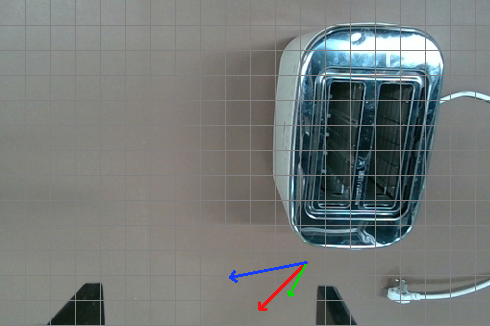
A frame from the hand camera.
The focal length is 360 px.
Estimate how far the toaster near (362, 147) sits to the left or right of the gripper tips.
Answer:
About 14.7 cm to the right, I think.
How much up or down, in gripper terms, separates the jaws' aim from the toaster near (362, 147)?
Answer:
Target offset 5.0 cm up.
